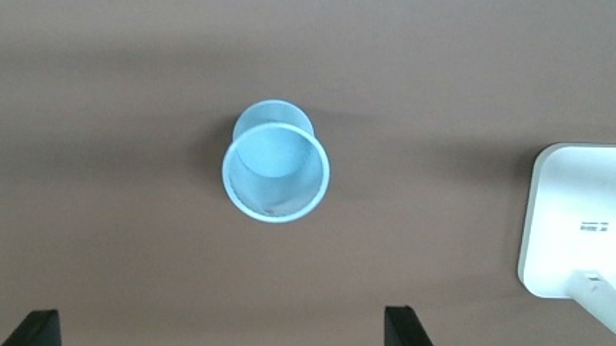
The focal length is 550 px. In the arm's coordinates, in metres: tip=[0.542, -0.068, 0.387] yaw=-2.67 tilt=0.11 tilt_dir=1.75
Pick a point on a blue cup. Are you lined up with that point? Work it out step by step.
Blue cup: at (274, 163)
Where the gripper would land: (257, 92)
Error right in the image ≈ 0.016 m
Error up in the image ≈ -0.069 m
Image right, in the arm's axes = (cos(yaw), sin(yaw)) = (cos(-2.67), sin(-2.67)) = (-0.891, -0.454)
Image up, in the arm's axes = (-sin(yaw), cos(yaw)) = (0.454, -0.891)
Move = error right × image right + error up × image up = 0.016 × (-0.891, -0.454) + (-0.069) × (0.454, -0.891) = (-0.046, 0.054) m
New position = tip + move = (0.542, -0.068) + (-0.046, 0.054) = (0.496, -0.014) m
Length of the move = √((-0.046)² + 0.054²) = 0.071 m
Lined up (within 0.02 m)? 0.071 ≥ 0.02, so no
